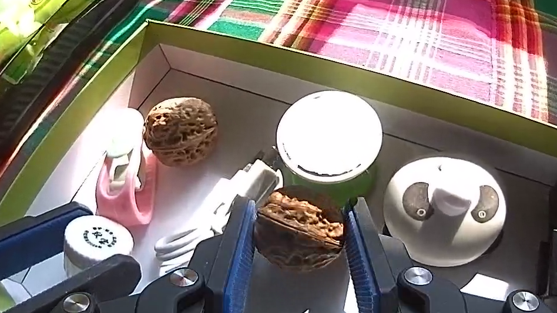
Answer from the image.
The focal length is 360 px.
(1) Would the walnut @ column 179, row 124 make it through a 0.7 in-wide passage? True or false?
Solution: false
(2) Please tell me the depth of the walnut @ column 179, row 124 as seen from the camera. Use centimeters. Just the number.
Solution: 13.5
